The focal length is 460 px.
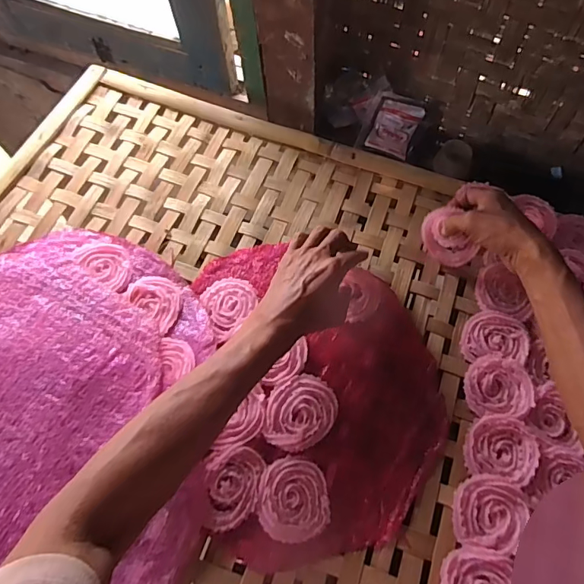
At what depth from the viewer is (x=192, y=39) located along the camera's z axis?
695 millimetres

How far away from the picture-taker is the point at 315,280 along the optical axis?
477 mm

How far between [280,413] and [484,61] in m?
0.552

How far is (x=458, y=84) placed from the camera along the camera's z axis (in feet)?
2.163

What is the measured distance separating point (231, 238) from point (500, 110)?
466 millimetres

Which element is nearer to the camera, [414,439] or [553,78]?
[414,439]

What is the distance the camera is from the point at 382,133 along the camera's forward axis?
2.480 feet

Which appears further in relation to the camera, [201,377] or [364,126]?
[364,126]

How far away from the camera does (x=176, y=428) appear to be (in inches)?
15.91

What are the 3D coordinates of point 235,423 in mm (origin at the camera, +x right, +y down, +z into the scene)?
(-55, 132, 510)

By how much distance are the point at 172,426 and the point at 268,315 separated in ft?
0.426

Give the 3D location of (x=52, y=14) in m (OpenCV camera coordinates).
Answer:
(-0.396, -0.464, 0.777)

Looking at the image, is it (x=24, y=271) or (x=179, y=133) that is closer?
(x=24, y=271)

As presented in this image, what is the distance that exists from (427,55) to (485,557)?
2.091 ft

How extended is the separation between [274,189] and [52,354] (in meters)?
0.310

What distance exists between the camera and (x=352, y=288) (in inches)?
21.92

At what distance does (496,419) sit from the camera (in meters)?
0.490

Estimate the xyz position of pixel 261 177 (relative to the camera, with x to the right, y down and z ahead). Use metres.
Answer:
(-0.040, -0.158, 0.628)

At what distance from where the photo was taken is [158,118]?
0.667 meters

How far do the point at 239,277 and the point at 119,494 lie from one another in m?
0.265

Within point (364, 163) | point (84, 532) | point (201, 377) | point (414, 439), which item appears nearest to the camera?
point (84, 532)

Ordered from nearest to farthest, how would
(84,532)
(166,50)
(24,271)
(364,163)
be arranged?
(84,532)
(24,271)
(364,163)
(166,50)

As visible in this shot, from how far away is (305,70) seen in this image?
657 millimetres
